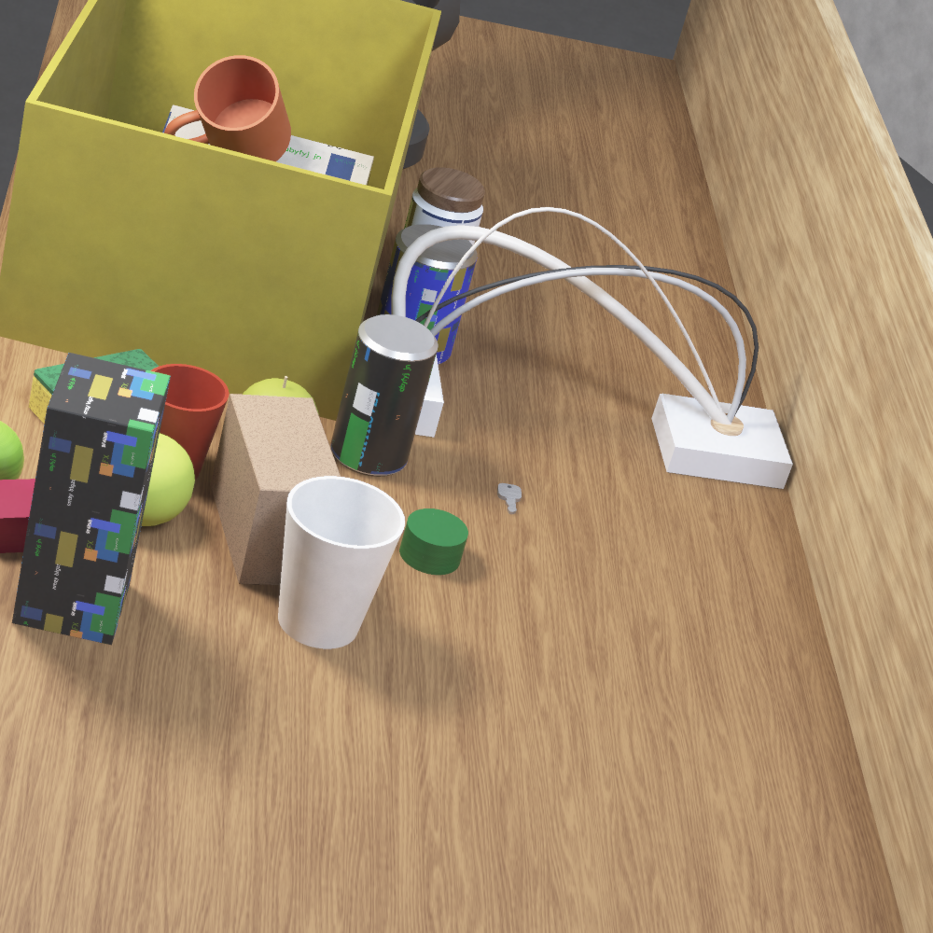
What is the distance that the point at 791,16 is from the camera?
2346mm

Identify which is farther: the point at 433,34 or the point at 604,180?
the point at 604,180

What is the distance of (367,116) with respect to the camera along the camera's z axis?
2.28 metres

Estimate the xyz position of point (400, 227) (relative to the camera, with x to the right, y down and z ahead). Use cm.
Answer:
(-6.5, -23.6, 231.9)

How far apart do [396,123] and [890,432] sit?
666 mm

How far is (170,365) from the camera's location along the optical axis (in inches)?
73.46

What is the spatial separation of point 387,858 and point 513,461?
1.721 feet

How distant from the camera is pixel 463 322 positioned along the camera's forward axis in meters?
2.19

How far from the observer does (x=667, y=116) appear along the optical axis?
2694 mm

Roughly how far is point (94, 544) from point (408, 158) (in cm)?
88.1

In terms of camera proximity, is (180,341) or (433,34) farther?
(433,34)

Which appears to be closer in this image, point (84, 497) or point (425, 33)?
point (84, 497)

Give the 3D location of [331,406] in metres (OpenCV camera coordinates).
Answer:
(-0.114, -0.051, 1.995)

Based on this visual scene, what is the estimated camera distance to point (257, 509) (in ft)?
5.72

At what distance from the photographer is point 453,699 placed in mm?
1730

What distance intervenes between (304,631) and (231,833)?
0.22m

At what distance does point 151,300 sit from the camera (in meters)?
1.96
